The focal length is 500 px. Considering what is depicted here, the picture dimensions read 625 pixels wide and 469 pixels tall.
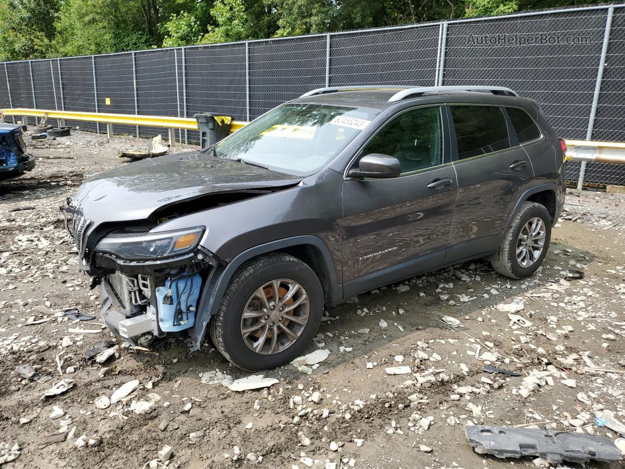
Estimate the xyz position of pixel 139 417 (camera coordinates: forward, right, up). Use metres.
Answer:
(3.02, -1.04, -1.10)

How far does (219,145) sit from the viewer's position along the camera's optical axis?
478cm

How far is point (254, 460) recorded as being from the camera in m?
2.71

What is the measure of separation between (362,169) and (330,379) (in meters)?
1.48

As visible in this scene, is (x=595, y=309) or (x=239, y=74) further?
(x=239, y=74)

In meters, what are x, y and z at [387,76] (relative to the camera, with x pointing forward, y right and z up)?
(10.88, 1.63, 3.42)

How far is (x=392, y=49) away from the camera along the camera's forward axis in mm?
10656

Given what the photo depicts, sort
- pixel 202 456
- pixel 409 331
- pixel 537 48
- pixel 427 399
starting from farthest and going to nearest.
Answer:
pixel 537 48, pixel 409 331, pixel 427 399, pixel 202 456

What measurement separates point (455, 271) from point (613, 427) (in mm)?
2468

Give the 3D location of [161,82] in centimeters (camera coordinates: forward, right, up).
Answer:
(1609, -484, 488)

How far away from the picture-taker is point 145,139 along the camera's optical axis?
16.9m

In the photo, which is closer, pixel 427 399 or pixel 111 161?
pixel 427 399

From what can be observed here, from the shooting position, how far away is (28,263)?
5.36 meters

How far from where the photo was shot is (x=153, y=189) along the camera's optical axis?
335 cm

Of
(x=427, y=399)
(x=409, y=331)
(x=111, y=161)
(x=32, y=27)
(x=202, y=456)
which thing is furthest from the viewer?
(x=32, y=27)

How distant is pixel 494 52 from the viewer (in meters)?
9.45

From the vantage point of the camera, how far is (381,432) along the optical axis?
2945 millimetres

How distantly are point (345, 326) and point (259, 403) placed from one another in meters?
1.21

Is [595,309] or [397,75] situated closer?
[595,309]

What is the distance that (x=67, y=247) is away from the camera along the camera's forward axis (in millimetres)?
5797

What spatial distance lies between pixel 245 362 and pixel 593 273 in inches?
163

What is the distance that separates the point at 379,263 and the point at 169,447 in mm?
1987

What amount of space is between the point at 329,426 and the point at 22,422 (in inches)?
71.5
